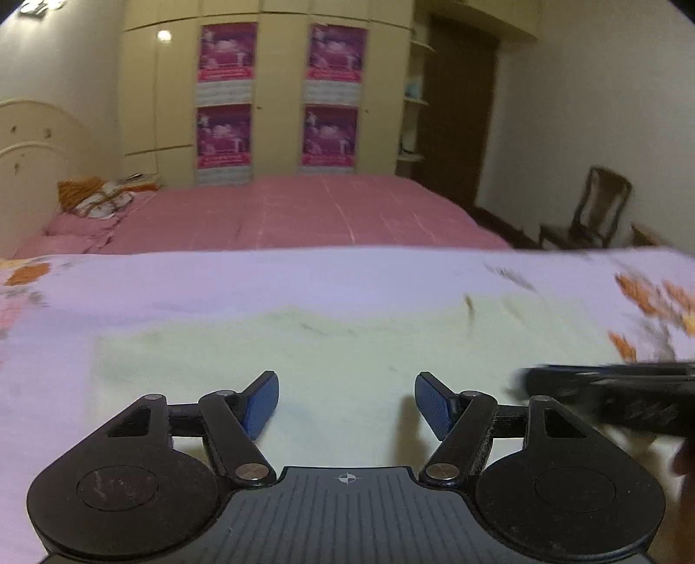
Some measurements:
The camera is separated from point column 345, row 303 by 23.1 cm.
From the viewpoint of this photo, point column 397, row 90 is 204.0 cm away.
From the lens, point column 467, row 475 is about 6.0 cm away.
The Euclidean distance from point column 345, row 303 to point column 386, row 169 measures 240.3 cm.
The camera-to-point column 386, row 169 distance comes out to 238.5 cm.
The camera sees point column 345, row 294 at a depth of 24.2 cm.
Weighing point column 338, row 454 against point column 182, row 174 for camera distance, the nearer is point column 338, row 454.
